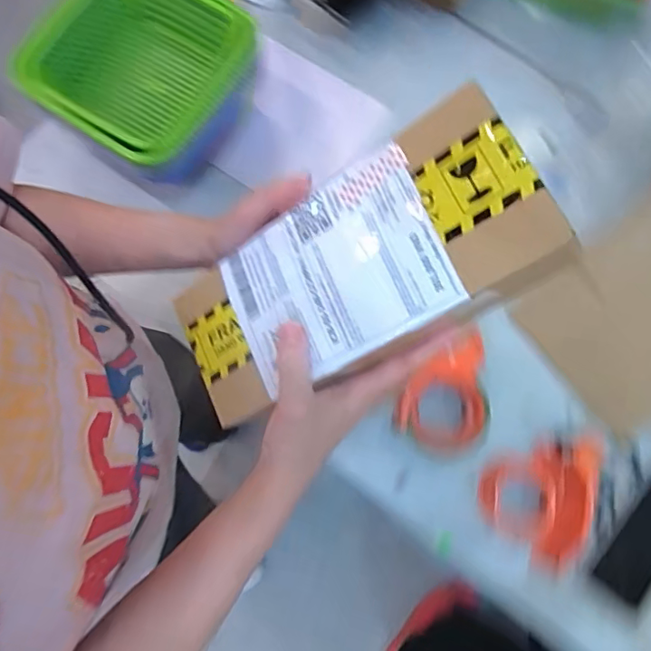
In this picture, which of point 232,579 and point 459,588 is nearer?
point 232,579

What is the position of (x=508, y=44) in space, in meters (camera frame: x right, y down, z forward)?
(0.256, -0.394, 0.724)

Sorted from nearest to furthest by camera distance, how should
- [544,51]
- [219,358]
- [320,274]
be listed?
[320,274] → [219,358] → [544,51]

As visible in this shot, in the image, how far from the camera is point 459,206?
0.920 feet

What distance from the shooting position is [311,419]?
0.329m

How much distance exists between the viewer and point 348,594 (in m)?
1.282

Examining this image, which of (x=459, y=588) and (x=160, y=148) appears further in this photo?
(x=459, y=588)

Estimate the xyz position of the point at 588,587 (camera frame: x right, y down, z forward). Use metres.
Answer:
(0.291, 0.288, 0.611)

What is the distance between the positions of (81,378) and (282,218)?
15.7 centimetres

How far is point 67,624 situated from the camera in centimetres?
27.3

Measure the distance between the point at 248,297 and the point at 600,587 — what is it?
535 millimetres

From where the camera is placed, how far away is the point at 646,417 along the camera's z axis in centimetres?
64.2

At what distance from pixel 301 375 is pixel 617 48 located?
0.639 metres

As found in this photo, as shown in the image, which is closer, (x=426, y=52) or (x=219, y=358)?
(x=219, y=358)

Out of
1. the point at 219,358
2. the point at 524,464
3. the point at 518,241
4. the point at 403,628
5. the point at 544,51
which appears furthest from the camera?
the point at 403,628

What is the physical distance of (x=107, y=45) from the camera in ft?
2.079

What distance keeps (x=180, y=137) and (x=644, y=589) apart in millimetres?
708

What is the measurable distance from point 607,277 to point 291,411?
1.552 ft

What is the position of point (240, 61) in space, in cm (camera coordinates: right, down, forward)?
(-10.2, -31.6, 60.8)

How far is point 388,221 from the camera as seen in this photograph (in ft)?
0.987

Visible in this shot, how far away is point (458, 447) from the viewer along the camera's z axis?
60.2cm

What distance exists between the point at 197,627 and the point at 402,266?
0.831 ft

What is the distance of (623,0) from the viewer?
64.0 centimetres
